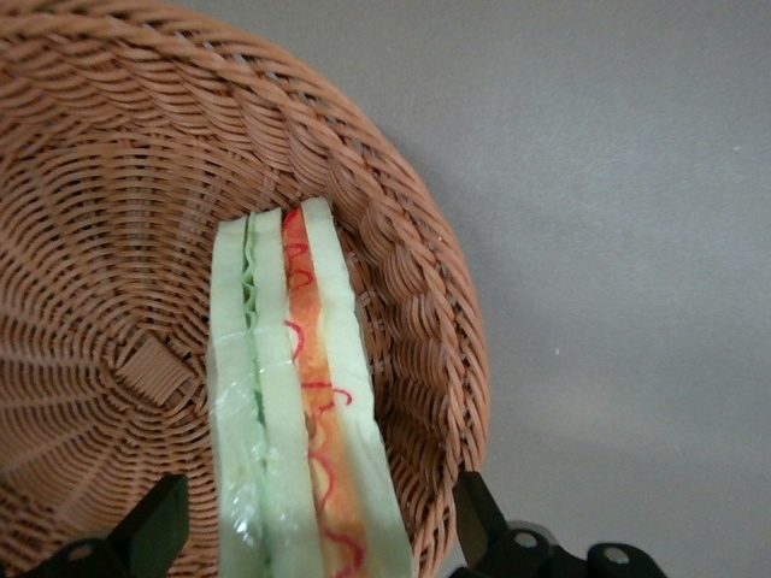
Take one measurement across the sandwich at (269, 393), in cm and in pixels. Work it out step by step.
Real size ~ 5.0 cm
Endpoints: (208, 397), (372, 387)
Size in the image = sqrt((372 - 208)**2 + (397 - 387)**2) = 164 px
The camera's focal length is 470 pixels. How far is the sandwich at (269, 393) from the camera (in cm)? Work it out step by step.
Depth = focal length * real size / size in the image = 470 * 5.0 / 164 = 14.3 cm
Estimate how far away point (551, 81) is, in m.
0.203
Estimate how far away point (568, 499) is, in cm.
24.2
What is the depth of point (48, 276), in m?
0.207
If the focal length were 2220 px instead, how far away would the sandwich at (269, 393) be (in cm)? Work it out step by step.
Depth = focal length * real size / size in the image = 2220 * 5.0 / 164 = 67.7 cm
